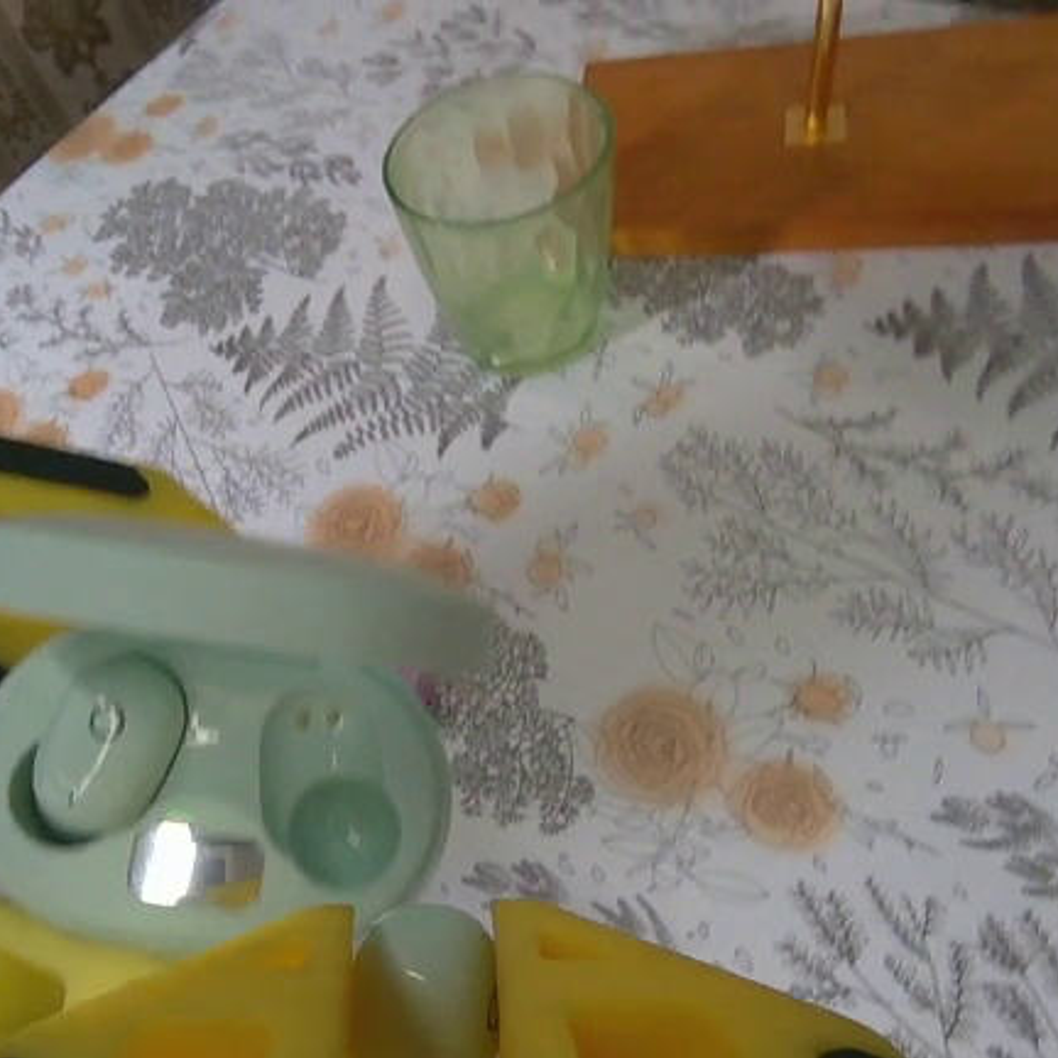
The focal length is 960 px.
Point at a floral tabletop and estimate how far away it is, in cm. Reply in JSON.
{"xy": [892, 613], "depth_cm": 31.7}
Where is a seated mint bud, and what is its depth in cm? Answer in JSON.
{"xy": [96, 748], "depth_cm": 11.3}
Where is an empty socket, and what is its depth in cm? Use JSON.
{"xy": [344, 829], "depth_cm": 11.9}
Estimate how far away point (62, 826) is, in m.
0.116
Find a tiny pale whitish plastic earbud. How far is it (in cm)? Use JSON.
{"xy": [427, 1029], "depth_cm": 8.5}
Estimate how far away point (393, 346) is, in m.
0.433
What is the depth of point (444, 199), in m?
0.372
